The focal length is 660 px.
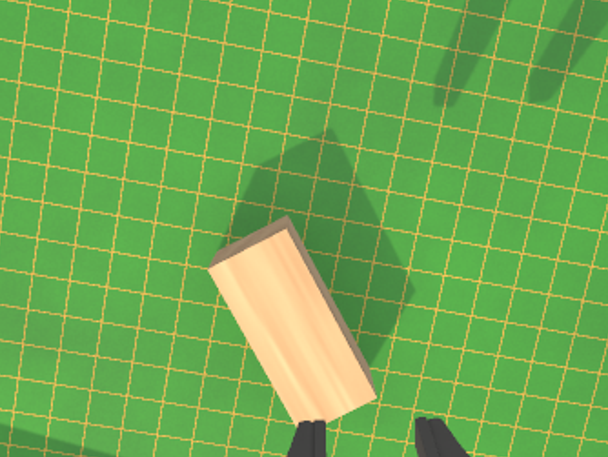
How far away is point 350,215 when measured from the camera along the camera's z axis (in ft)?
0.601

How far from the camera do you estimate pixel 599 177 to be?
18.1cm

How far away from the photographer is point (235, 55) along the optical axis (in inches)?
6.86

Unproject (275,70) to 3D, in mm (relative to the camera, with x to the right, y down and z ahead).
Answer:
(-8, -43, 175)

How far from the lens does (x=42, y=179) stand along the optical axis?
0.593 feet

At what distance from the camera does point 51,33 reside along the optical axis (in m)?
0.173

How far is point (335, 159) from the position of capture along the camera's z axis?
7.09 inches

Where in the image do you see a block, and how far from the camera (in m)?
(292, 323), 0.169 m

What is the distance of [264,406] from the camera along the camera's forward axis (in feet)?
0.638

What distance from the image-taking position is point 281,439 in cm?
19.7
